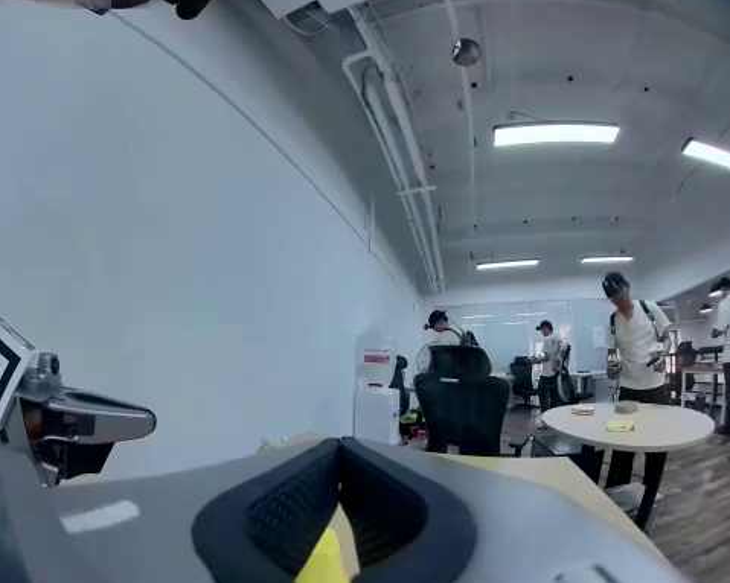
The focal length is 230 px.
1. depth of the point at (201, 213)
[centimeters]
67.4 cm
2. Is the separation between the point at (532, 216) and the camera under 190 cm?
no
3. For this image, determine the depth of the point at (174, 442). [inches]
17.3 in
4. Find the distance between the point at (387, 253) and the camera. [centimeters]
295.2 cm
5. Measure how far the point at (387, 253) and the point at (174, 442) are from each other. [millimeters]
2799 mm
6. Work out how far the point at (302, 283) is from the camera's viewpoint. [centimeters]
118.8 cm
